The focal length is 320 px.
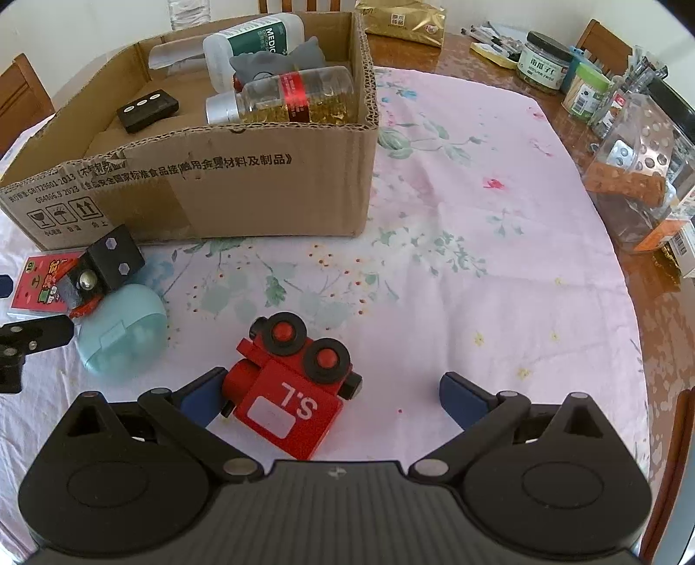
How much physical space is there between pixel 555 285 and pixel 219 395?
0.203 m

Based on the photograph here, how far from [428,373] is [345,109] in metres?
0.156

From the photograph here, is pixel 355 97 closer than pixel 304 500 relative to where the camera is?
No

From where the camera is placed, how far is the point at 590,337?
16.1 centimetres

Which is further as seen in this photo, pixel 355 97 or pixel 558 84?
pixel 558 84

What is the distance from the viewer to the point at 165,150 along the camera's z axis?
11.5 cm

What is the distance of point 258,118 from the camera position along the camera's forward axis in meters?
0.163

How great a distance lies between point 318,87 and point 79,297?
17.7 centimetres

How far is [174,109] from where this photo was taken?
0.218m

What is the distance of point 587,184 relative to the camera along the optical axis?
0.716 feet

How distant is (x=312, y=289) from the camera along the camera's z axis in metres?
0.171

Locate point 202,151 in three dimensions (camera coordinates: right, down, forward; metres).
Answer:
(-0.058, -0.063, 0.119)

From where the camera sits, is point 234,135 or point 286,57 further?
point 286,57

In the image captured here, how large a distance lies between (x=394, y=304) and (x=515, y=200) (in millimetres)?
133

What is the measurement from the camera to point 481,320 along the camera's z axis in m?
0.165

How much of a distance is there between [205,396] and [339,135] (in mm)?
111

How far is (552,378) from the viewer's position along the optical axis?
0.493 ft

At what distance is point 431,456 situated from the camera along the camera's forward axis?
0.197ft

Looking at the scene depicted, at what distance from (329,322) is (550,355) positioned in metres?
0.129

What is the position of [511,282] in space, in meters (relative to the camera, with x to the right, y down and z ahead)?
(0.105, -0.010, 0.176)

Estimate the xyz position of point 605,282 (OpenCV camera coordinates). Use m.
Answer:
(0.199, -0.012, 0.179)

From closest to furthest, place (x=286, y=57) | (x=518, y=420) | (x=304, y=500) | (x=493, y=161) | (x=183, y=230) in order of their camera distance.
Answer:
(x=304, y=500) → (x=518, y=420) → (x=183, y=230) → (x=286, y=57) → (x=493, y=161)

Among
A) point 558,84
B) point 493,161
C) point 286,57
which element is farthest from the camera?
point 558,84
